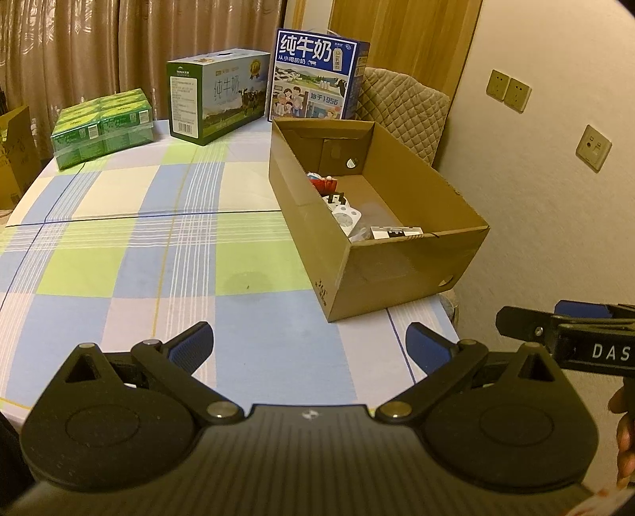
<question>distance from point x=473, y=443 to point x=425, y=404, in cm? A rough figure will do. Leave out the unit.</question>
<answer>2</answer>
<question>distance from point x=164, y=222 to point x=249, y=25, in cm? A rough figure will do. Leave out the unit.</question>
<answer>137</answer>
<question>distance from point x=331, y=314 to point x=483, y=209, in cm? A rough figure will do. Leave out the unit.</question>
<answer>76</answer>
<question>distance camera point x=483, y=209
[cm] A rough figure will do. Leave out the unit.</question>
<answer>83</answer>
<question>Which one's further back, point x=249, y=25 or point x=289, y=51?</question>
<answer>point x=249, y=25</answer>
